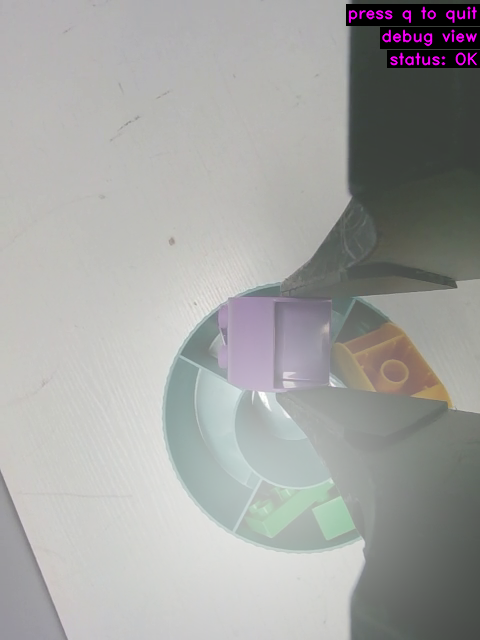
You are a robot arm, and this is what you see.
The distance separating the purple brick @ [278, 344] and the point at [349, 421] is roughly 5.6 cm.
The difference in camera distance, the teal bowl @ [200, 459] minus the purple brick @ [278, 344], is 11.3 cm.
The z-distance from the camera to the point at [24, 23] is 34.7 cm.
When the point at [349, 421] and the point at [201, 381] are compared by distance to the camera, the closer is the point at [349, 421].
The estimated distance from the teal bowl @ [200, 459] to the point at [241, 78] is 30.2 cm.
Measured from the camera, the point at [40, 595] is 31.8 cm away.
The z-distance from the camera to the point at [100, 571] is 31.9 cm.
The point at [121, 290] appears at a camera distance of 32.7 cm.
